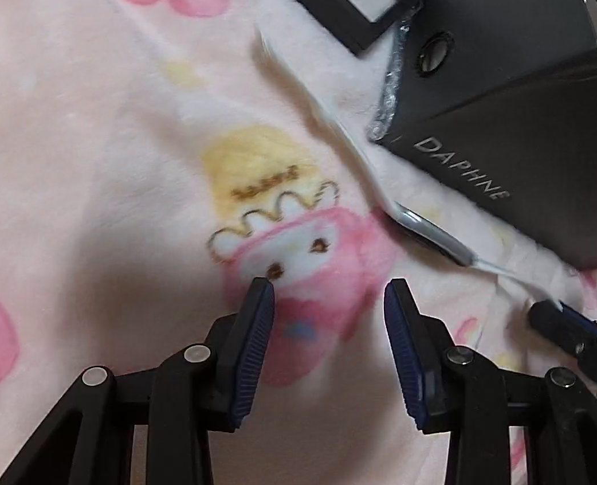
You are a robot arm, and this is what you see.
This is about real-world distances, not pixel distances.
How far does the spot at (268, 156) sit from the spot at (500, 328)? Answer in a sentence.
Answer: A straight line from the spot at (500, 328) to the spot at (268, 156) would be 6.4 in long.
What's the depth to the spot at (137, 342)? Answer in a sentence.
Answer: The estimated depth of the spot at (137, 342) from the camera is 4.1 in.
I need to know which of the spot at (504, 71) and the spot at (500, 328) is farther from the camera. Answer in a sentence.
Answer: Measured from the camera, the farther of the spot at (504, 71) and the spot at (500, 328) is the spot at (500, 328).
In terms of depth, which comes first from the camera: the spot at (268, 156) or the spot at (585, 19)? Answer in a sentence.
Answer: Between the spot at (585, 19) and the spot at (268, 156), the nearer to the camera turns out to be the spot at (585, 19).
